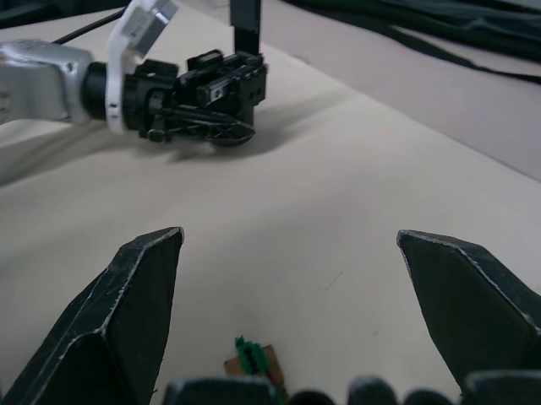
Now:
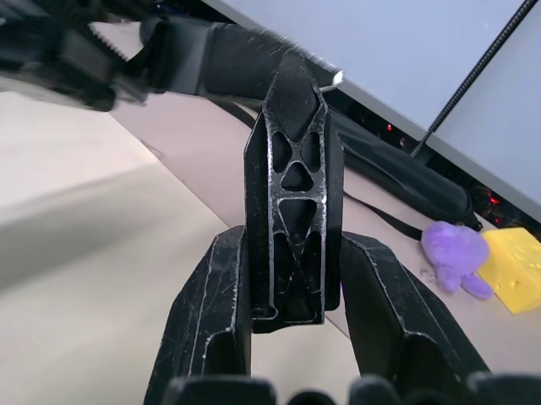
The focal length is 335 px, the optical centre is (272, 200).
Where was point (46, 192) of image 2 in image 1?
hidden
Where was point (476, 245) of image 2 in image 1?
out of view
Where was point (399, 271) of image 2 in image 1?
on the gripper
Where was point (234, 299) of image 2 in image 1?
on the gripper
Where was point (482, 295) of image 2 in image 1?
out of view
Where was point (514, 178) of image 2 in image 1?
out of view
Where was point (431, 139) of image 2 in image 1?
out of view
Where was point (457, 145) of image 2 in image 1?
out of view
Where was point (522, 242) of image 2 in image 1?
out of view
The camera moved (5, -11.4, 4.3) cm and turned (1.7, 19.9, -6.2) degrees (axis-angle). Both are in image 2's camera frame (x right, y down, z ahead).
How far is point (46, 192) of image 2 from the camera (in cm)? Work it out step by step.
Match in image 1: hidden, so can't triangulate
Estimated depth ≈ 29.9 cm
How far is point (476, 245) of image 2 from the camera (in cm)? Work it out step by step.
Match in image 1: out of view, so can't triangulate
Estimated depth ≈ 39.8 cm
